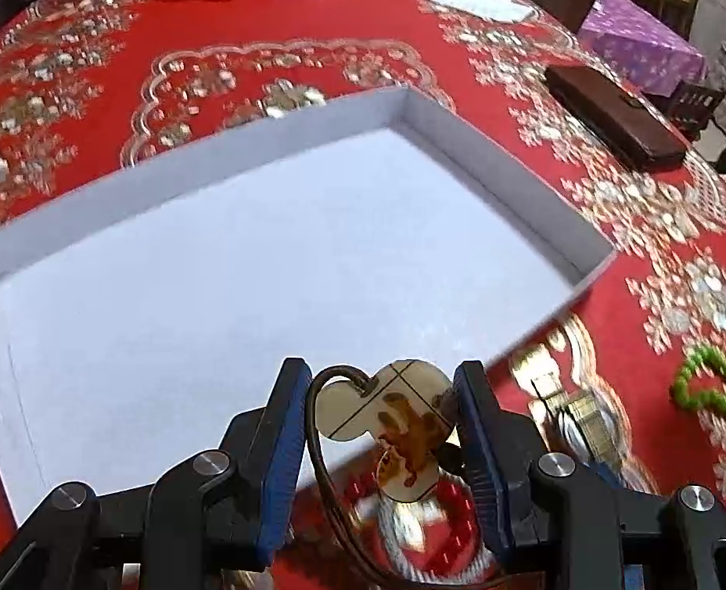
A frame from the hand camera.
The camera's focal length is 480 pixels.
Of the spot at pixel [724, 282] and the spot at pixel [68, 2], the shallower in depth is the spot at pixel [724, 282].
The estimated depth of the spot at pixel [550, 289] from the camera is 28.3 cm.
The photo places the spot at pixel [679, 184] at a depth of 37.8 cm.
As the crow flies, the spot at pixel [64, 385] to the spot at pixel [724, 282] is 45.4 cm.
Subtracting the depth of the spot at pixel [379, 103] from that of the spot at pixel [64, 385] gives -13.9 cm.
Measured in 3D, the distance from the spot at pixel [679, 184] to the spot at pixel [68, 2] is 86.0 cm.
